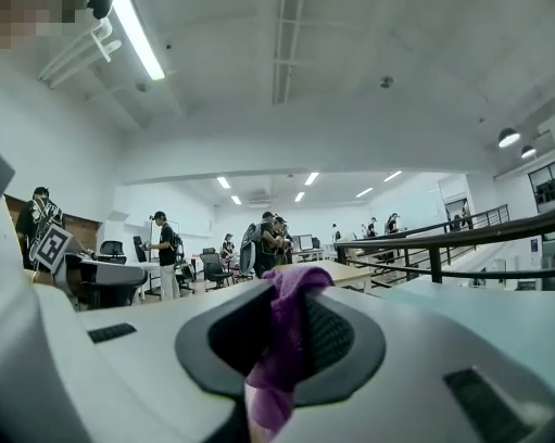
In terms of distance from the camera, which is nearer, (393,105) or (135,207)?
(393,105)

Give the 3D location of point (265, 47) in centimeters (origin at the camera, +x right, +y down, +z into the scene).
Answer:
(-17.5, -214.0, 136.5)

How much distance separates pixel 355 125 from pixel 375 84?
33.14 inches

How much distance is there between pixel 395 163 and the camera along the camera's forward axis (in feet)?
7.938

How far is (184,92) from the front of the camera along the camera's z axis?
1948mm

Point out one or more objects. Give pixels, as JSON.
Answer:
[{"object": "cloth", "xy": [282, 342]}]

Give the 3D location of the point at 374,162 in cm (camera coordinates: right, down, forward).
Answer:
(165.7, -97.8, 241.9)

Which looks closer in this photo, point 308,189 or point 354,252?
point 354,252

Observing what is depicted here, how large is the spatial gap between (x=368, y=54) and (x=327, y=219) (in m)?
4.371

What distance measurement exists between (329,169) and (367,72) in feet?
5.790

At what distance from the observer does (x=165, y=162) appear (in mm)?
2264

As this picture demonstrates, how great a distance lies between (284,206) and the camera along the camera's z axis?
5.144 m

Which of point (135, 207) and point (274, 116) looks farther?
point (135, 207)

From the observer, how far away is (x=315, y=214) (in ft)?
16.835

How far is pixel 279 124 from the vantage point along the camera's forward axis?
236.4 centimetres

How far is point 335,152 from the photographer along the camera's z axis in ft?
7.852

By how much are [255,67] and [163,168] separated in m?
2.090

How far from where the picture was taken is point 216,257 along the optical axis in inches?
156.63
